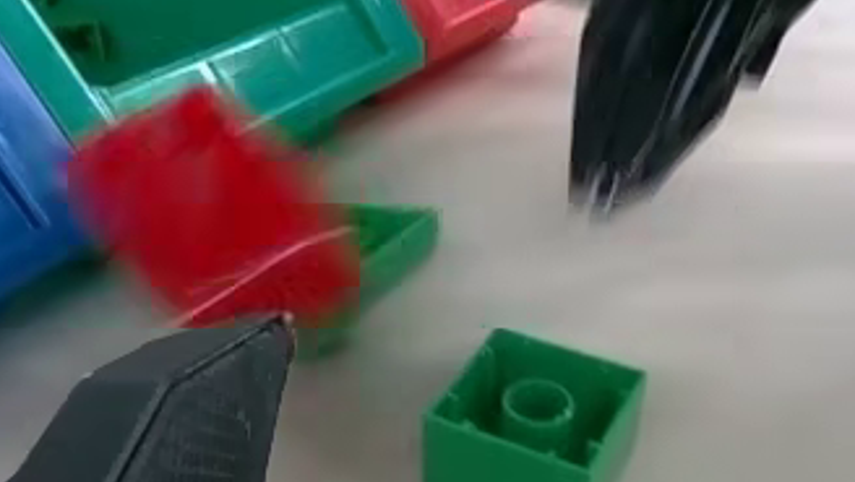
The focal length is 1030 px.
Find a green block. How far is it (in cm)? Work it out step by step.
Position in the image: (530, 436)
Opposite edges: (441, 400), (621, 469)
Size in the image = √((621 - 441)² + (469 - 400)²) = 193 px
Real size ≈ 3.5 cm
Distance from the camera = focal length · real size / size in the image = 1030 · 3.5 / 193 = 18.7 cm
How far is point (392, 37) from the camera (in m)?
0.287
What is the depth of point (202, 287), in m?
0.184
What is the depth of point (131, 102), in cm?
21.6
